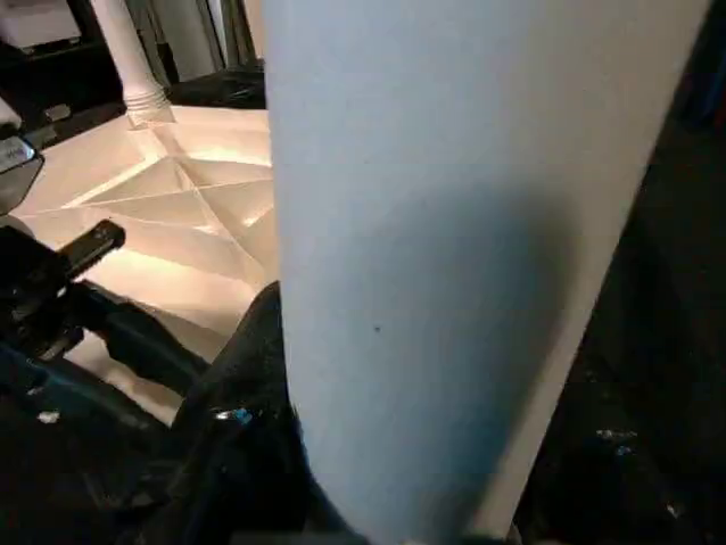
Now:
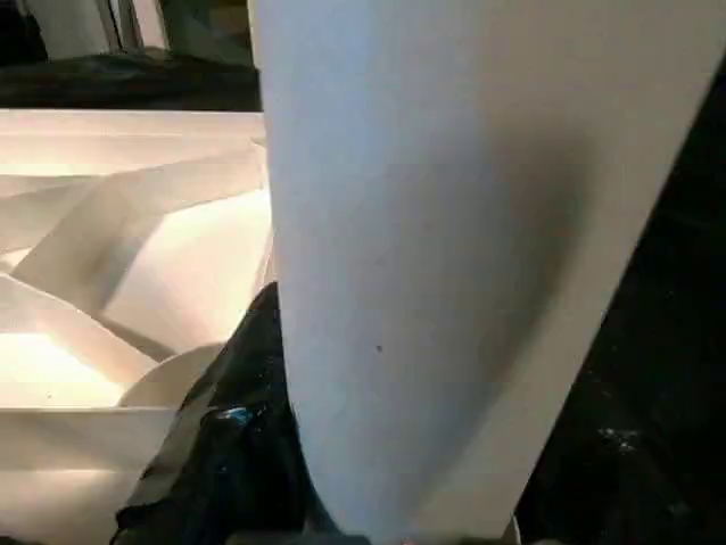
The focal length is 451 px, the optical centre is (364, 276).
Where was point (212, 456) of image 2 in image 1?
on the gripper
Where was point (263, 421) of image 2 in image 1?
on the gripper
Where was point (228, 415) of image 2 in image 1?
on the gripper
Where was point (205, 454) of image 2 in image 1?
on the gripper
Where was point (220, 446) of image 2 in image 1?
on the gripper
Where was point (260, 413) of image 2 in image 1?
on the gripper
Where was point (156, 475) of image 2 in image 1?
on the gripper
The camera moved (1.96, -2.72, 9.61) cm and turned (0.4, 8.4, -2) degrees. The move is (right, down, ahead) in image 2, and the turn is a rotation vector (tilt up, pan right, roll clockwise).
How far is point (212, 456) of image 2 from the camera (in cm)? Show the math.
In image 1: it moves with the camera, so can't triangulate
Depth ≈ 6.3 cm
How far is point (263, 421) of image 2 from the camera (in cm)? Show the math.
In image 1: it moves with the camera, so can't triangulate
Depth ≈ 7.0 cm
